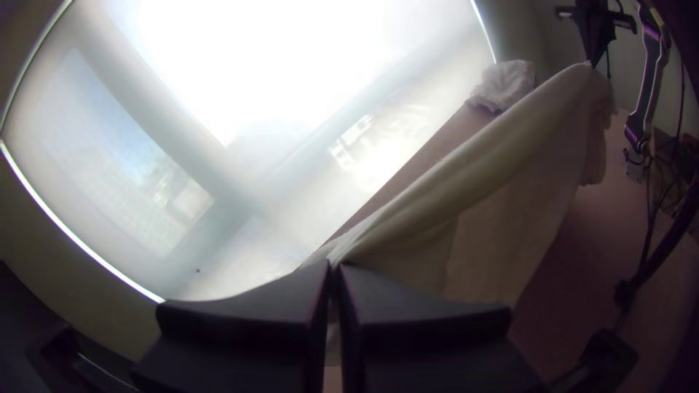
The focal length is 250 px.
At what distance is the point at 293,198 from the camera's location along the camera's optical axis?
0.835m

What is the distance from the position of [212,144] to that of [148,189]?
0.260 meters

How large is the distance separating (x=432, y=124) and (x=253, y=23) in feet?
2.307

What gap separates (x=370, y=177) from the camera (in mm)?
871

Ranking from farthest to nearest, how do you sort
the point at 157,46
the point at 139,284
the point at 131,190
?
the point at 139,284 → the point at 131,190 → the point at 157,46

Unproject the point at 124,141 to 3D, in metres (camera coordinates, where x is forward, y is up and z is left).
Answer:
(0.539, 0.177, 0.610)

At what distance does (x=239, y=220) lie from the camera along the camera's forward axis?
0.794 m

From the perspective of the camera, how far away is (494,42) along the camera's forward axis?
849 millimetres

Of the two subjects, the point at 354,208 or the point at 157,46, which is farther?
the point at 354,208

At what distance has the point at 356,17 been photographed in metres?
0.635

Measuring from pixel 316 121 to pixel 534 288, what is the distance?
0.726 metres

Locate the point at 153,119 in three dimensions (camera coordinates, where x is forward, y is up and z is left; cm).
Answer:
(55.6, 23.3, 50.6)

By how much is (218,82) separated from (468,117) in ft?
2.651

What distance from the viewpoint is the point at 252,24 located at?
54.7 cm

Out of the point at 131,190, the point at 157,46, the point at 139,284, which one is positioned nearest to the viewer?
the point at 157,46

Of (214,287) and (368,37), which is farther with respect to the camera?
(214,287)

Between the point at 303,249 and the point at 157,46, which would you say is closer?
the point at 157,46

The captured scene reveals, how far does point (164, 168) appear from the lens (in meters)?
0.627

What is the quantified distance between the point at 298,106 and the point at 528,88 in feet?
2.450

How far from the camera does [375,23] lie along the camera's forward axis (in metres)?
0.664

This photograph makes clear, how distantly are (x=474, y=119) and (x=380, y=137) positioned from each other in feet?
1.129

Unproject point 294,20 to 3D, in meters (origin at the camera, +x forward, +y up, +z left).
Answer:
(0.582, 0.525, 0.108)

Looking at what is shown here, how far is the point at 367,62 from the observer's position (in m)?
0.721
